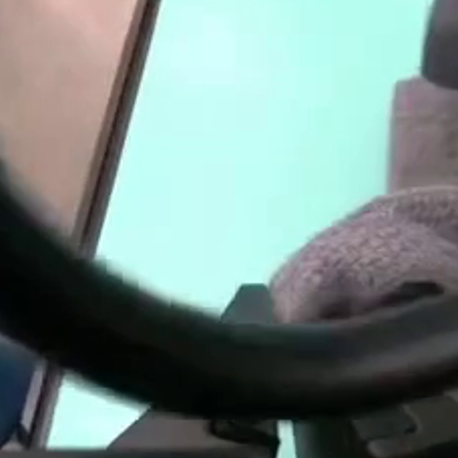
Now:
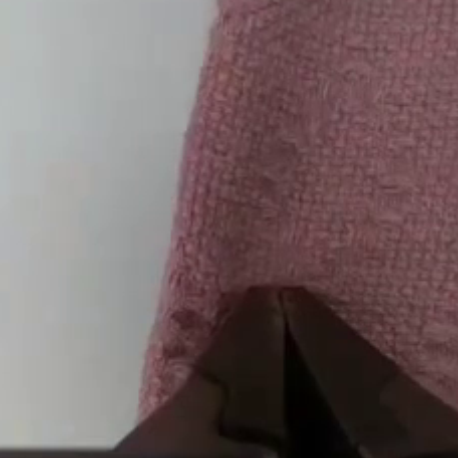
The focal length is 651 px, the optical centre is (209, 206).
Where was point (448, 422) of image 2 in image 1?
on the gripper
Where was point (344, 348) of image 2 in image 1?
on the gripper
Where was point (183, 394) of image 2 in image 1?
on the gripper
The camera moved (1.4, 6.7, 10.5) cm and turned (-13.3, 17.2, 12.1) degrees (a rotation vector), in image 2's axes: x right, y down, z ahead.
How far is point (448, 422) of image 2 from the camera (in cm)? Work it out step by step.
In image 1: it moves with the camera, so can't triangulate
Depth ≈ 6.3 cm
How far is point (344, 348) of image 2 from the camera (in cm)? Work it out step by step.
In image 1: it moves with the camera, so can't triangulate
Depth ≈ 8.0 cm
